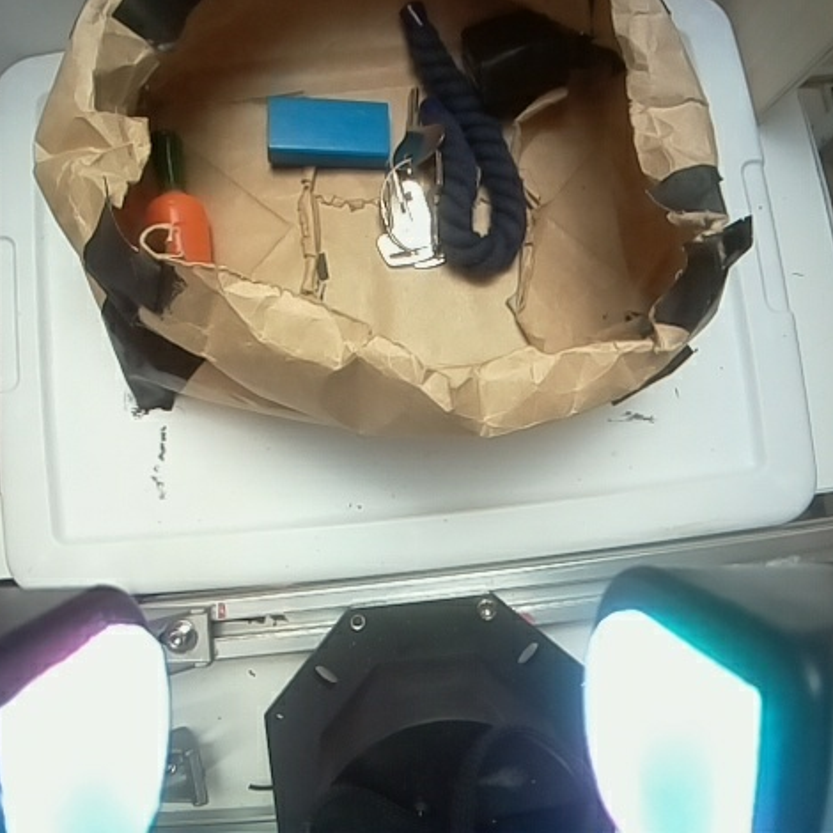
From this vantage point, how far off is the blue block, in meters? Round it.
0.29
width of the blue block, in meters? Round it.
0.03
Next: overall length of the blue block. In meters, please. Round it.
0.06
